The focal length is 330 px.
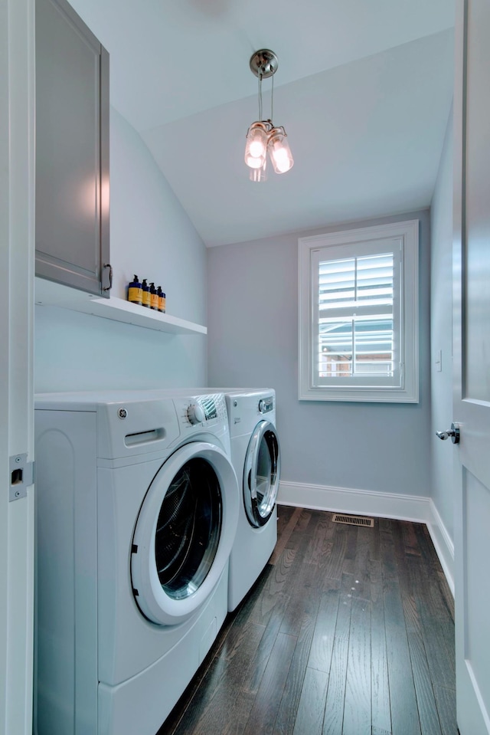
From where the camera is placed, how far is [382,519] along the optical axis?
235cm

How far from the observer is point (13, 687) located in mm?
542

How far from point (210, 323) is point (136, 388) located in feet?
3.60

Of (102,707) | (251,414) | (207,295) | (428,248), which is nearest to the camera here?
(102,707)

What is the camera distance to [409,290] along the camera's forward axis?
7.53ft

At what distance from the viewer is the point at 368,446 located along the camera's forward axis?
243 cm

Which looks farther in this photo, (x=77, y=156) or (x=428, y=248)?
(x=428, y=248)

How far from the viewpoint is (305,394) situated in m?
2.58

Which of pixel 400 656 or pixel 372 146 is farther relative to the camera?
pixel 372 146

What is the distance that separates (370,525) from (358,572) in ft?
1.92

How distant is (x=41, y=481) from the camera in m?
0.88

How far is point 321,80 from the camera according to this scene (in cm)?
166

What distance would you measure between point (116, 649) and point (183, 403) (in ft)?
2.04

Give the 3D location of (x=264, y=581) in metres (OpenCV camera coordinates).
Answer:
(0.10, 1.10, 1.68)

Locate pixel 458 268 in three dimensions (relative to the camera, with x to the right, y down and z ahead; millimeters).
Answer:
(634, -293, 968)

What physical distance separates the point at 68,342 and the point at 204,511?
0.99 metres

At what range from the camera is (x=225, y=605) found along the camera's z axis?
4.40 feet

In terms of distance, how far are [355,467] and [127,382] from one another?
1.74 metres

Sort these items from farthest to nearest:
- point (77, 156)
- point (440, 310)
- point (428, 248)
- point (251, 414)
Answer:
point (428, 248), point (440, 310), point (251, 414), point (77, 156)

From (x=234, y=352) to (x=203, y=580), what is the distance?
1.91 metres

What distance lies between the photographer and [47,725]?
2.89 ft

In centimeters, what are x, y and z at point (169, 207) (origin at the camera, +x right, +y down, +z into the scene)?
(-53, -113, 231)

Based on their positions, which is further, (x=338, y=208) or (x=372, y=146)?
(x=338, y=208)
